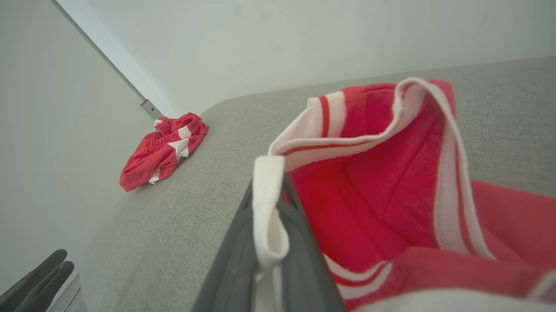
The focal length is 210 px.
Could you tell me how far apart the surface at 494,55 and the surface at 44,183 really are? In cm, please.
127.2
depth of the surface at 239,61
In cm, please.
60.7
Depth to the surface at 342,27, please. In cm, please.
41.1
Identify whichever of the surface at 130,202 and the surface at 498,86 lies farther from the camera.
surface at 130,202
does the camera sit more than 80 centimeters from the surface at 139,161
nope
